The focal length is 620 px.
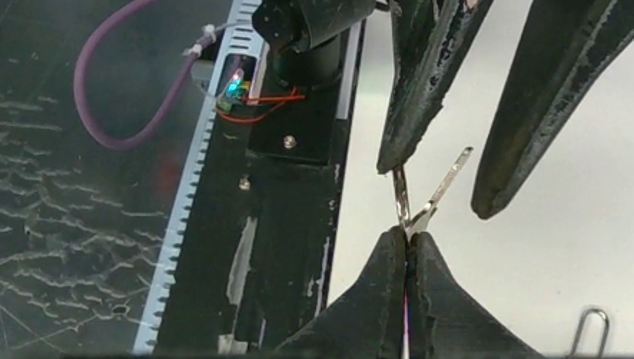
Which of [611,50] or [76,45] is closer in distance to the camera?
[611,50]

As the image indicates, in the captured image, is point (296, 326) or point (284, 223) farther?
point (284, 223)

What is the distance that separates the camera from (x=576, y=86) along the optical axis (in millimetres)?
130

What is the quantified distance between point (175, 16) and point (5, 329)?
0.31m

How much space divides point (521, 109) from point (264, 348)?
36.5cm

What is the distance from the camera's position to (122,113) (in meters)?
0.56

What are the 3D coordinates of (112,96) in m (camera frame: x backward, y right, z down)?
(-0.574, -0.176, -0.073)

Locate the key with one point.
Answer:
(441, 189)

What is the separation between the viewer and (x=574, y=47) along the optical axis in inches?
5.08

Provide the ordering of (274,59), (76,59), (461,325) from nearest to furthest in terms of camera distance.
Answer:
(461,325) → (274,59) → (76,59)

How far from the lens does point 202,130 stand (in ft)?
1.83

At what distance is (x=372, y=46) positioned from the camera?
0.61 meters

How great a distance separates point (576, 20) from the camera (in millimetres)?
133

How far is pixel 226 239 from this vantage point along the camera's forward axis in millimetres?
506

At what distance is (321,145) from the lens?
1.786 ft

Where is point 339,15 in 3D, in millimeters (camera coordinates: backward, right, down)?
(-476, 19, -126)

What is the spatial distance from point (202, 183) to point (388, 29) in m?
0.24

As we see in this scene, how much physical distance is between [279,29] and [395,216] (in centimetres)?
17.8
